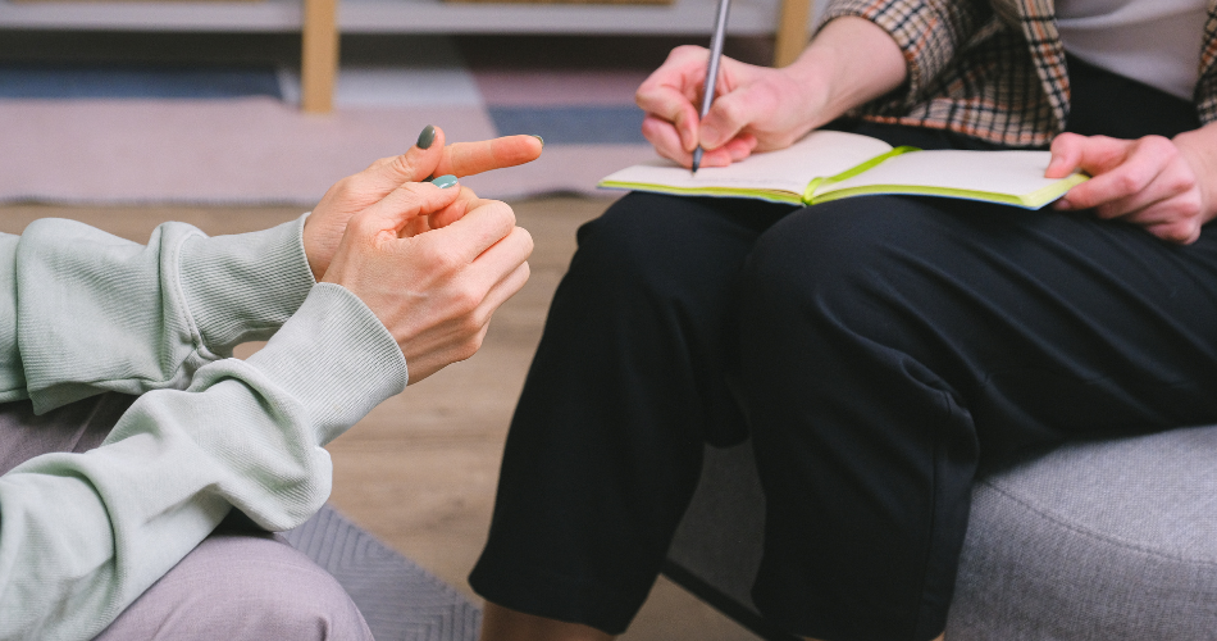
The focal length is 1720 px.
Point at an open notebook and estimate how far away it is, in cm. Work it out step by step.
Location: (857, 173)
Edges: (607, 177), (1084, 177)
Apparent span = 1084 − 607 = 477 px
Actual span ≈ 27.5 cm
Depth = focal length × actual span / apparent span = 1720 × 27.5 / 477 = 99.2 cm
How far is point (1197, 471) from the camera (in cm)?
90.5
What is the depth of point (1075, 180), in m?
0.937
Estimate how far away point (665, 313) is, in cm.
96.0
